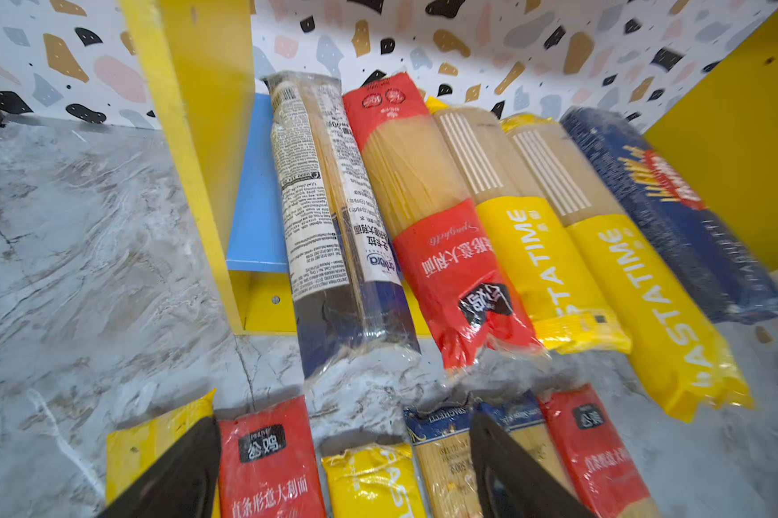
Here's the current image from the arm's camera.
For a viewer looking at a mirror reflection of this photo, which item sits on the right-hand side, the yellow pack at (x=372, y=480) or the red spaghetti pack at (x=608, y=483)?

the yellow pack

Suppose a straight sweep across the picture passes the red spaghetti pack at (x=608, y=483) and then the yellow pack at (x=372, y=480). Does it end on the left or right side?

left

